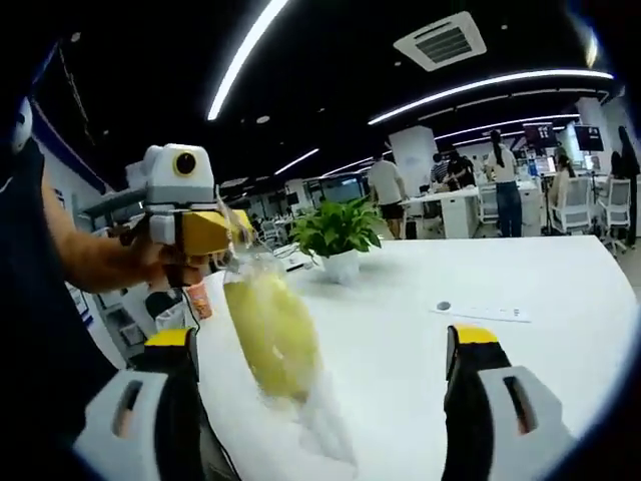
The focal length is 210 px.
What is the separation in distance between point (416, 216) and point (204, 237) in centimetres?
444.0

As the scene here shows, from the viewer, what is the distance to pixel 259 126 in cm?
340.6

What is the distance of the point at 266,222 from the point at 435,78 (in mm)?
5666

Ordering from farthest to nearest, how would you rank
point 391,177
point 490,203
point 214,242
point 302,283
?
point 391,177 → point 490,203 → point 302,283 → point 214,242

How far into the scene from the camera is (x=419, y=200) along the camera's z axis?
288.1 cm

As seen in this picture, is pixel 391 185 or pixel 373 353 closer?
pixel 373 353

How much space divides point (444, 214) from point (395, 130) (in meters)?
3.305

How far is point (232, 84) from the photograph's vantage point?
5.612 feet

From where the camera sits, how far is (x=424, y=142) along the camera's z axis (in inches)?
179.80

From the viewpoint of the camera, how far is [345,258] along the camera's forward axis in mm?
788

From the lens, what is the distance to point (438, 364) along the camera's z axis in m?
0.302

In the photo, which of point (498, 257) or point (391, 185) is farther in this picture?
point (391, 185)

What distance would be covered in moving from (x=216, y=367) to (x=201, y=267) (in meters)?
0.413

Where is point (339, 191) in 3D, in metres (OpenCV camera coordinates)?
(0.471, -1.268, 5.863)

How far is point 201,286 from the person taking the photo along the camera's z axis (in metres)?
0.783

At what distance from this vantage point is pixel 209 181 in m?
0.201

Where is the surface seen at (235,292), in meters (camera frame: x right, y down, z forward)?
(-0.046, 0.029, 0.103)

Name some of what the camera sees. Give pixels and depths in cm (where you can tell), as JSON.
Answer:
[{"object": "soft yellow block", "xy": [270, 336], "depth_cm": 9.1}, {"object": "potted plant", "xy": [336, 234], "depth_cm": 76.2}, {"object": "white table", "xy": [556, 351]}]
